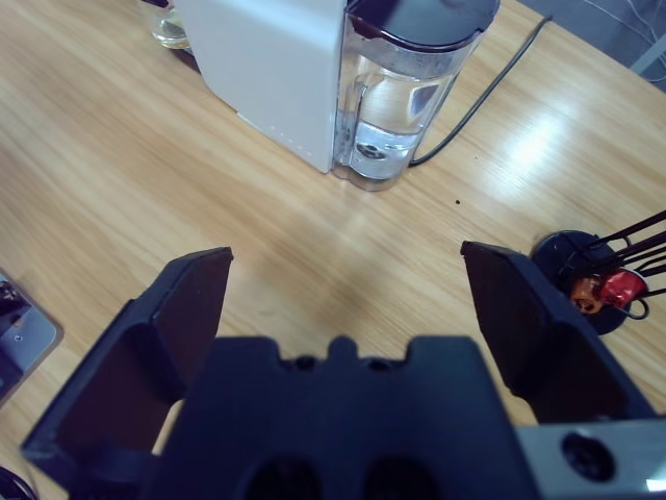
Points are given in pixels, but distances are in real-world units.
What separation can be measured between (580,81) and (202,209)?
1.668 ft

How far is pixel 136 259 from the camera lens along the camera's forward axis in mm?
291

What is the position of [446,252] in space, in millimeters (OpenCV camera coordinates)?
(109, -13, 320)

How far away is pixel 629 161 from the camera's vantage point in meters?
0.375

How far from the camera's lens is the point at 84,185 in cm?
30.8

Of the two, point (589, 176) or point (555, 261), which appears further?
point (589, 176)

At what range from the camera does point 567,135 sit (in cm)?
37.8

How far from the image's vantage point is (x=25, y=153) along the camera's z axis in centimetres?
31.4

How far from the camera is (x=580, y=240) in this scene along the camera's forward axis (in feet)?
1.063

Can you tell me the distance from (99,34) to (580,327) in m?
0.551

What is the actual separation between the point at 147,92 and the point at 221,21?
0.168 metres

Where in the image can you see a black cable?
[479,104]

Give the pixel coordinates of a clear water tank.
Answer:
[401,100]

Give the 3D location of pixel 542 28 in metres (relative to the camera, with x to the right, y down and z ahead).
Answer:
(0.289, -0.339, 0.433)

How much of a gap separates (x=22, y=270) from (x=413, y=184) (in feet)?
1.288

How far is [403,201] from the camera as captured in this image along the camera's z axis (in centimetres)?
33.3

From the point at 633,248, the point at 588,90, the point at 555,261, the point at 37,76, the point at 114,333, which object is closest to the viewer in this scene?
the point at 114,333

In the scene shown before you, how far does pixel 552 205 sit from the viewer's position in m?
0.346

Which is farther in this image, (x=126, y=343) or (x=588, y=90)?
(x=588, y=90)
